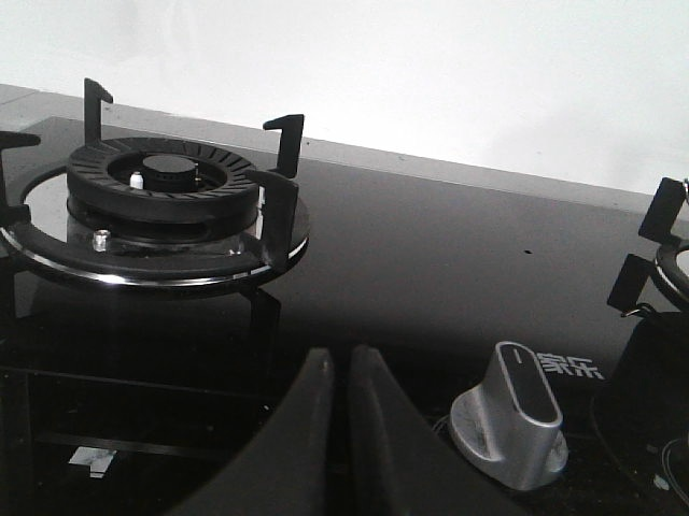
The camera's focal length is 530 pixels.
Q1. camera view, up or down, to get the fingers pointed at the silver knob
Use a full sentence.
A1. Per the wrist feed, pointing the jaws at the silver knob needs a move down.

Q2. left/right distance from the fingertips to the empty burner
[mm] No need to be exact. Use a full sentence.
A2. The left/right gap between the gripper fingers and the empty burner measures 101 mm to the left.

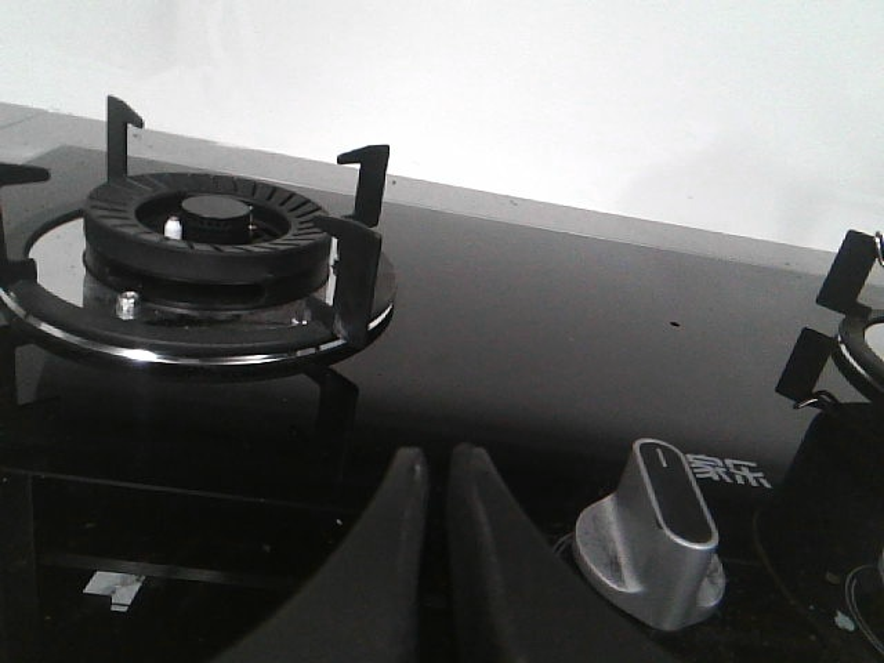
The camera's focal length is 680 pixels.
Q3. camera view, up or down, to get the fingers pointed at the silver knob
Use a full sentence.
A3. Per the wrist feed, pointing the jaws at the silver knob needs a move down.

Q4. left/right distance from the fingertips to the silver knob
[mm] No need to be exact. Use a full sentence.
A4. The left/right gap between the gripper fingers and the silver knob measures 56 mm to the right.

